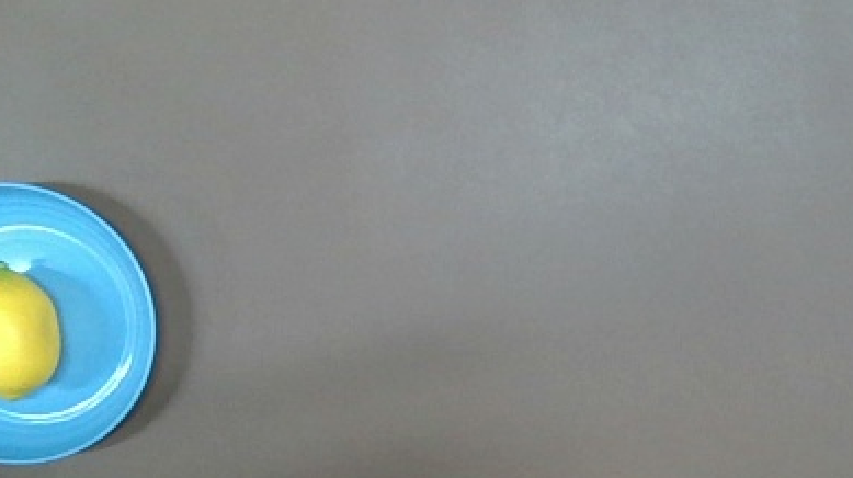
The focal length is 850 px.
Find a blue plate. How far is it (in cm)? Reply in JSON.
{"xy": [38, 231], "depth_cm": 59.5}
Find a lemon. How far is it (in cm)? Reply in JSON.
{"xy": [3, 329], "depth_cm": 54.9}
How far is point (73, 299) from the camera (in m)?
0.60
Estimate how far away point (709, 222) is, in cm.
62.3
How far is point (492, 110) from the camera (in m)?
0.61
